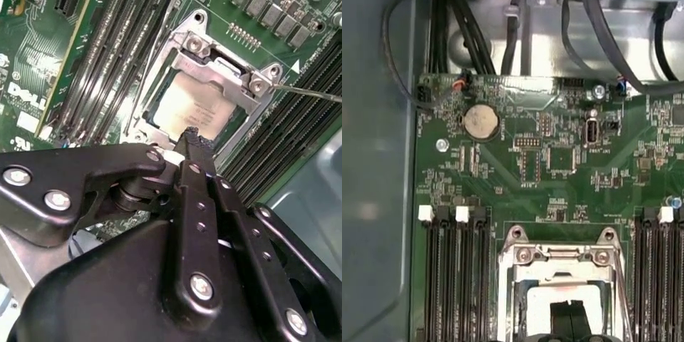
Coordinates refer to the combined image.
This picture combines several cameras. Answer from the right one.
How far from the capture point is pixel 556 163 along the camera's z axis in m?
0.20

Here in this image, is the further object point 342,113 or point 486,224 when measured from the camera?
point 486,224

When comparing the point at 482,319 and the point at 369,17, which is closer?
the point at 369,17

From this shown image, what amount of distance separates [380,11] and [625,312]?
20.9 cm

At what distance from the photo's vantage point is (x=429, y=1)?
22.5 centimetres

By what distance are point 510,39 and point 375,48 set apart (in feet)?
0.29

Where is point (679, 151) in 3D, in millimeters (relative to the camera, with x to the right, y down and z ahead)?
(103, -12, 196)

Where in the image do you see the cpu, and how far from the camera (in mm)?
[535, 302], 188 mm

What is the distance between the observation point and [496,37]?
22.7 centimetres

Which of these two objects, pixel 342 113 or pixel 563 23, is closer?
pixel 342 113

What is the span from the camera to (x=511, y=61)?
221 mm

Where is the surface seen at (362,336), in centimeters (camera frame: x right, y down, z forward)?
(-6.8, 7.5, 15.5)

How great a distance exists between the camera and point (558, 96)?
20.4 centimetres

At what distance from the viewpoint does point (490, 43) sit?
0.23 metres

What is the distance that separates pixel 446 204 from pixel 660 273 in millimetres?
134

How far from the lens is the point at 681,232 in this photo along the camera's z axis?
18.7 cm

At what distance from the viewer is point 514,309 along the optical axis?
196 mm

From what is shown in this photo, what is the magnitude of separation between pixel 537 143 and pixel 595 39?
0.08 metres
